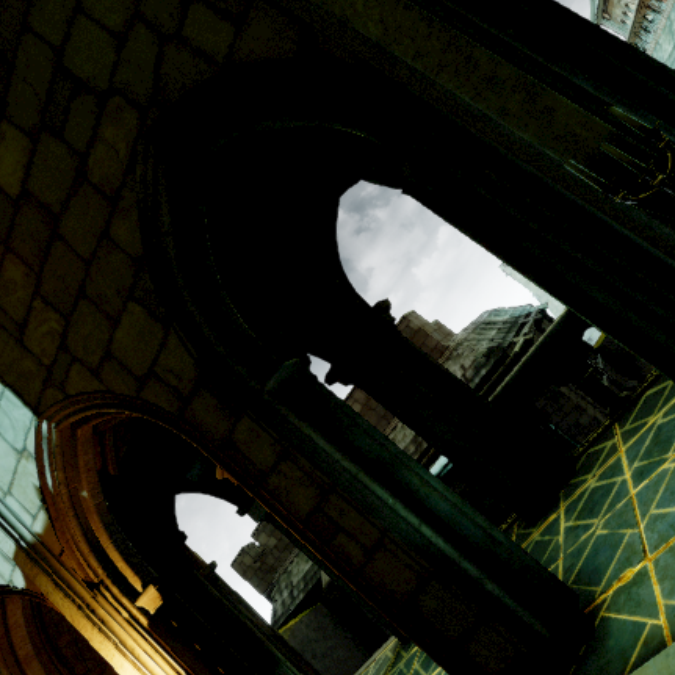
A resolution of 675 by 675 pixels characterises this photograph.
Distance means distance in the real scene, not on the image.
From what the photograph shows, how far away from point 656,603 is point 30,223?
18.5 ft

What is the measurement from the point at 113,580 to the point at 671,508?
5.23 meters

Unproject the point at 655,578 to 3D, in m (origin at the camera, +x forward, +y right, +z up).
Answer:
(3.20, 2.14, -1.63)

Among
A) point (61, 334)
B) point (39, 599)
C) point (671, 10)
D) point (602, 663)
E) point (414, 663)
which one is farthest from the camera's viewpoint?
point (671, 10)

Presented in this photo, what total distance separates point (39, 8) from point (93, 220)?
1630mm

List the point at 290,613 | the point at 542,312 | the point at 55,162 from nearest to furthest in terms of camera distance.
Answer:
the point at 55,162 < the point at 290,613 < the point at 542,312

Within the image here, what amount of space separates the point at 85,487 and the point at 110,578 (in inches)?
38.1

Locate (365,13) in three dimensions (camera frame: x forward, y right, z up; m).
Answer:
(2.93, 0.17, 1.85)

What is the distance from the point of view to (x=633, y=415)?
5.63 metres

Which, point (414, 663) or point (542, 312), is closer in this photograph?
point (414, 663)

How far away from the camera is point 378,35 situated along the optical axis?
2.92 meters

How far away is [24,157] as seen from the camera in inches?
177

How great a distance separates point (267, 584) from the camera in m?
22.2

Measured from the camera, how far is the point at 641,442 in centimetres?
492

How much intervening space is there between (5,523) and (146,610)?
1.80m

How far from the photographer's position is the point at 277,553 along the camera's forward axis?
2162cm

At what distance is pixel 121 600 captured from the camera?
5.22 m

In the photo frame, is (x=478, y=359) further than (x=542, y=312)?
No

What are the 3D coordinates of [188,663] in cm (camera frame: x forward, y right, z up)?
(494, -146, -324)

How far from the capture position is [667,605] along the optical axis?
2.91m

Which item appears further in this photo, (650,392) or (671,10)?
(671,10)

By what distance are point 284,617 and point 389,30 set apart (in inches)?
873

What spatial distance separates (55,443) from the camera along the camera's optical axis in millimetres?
5157
